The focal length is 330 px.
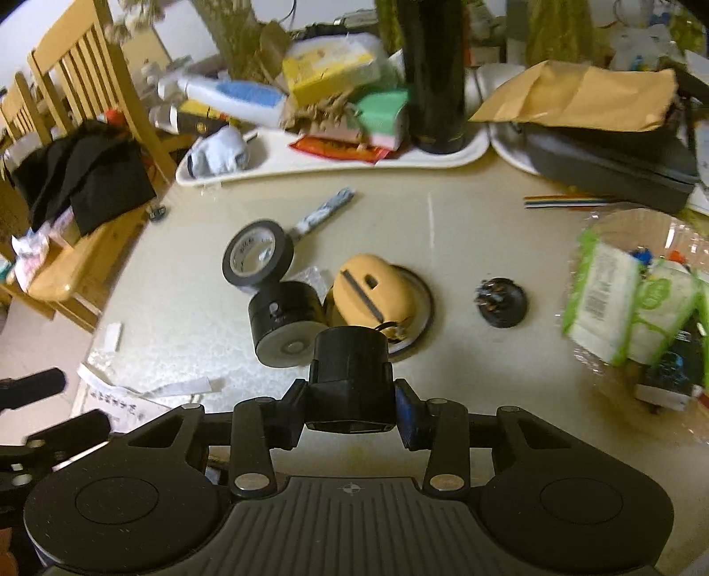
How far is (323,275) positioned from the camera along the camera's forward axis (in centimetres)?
29.5

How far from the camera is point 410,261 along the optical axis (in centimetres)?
28.3

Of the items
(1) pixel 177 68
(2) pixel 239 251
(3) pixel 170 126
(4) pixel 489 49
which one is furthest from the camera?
(1) pixel 177 68

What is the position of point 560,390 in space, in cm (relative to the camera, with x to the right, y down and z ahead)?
(15.6, 6.1, 20.6)

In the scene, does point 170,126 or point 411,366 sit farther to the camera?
point 170,126

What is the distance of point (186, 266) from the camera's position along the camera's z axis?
0.34m

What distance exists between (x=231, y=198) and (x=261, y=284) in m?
0.16

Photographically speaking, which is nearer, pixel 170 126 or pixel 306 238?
pixel 306 238

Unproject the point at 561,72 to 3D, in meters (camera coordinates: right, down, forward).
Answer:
(0.199, -0.222, 0.206)

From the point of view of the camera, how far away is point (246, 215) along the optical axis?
14.00 inches

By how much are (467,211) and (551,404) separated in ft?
0.62

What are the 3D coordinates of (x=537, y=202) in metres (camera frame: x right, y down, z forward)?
(0.184, -0.104, 0.279)

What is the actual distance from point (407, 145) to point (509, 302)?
22.5cm

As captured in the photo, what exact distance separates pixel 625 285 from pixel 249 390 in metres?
0.31

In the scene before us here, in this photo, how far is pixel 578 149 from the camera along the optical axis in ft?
0.70

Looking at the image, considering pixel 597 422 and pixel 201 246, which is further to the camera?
pixel 201 246

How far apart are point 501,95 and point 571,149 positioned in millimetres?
89

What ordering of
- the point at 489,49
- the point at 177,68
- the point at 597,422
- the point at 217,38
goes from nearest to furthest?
the point at 597,422 → the point at 217,38 → the point at 489,49 → the point at 177,68

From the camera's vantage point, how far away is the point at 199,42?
742mm

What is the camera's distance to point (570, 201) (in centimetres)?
26.9

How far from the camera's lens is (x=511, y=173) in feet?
1.00

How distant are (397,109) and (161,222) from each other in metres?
0.34

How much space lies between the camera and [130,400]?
0.28m
